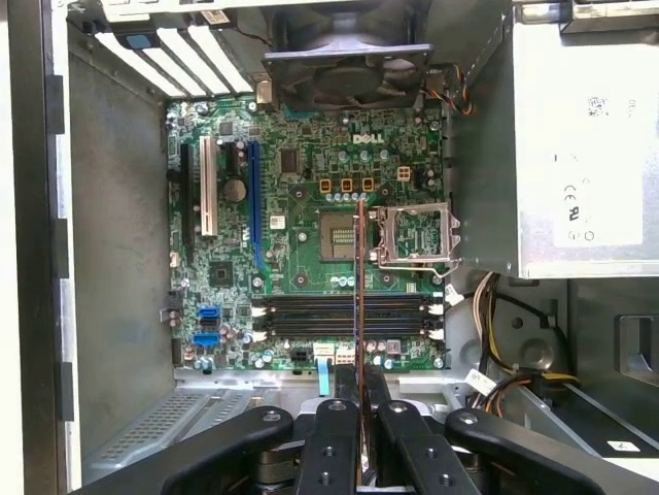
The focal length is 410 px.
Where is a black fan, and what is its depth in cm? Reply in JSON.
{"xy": [351, 62], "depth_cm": 23.1}
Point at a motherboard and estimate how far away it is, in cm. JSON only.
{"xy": [269, 185], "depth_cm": 35.9}
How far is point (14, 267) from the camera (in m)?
0.213
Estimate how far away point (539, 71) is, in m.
0.204
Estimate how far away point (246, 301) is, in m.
0.363
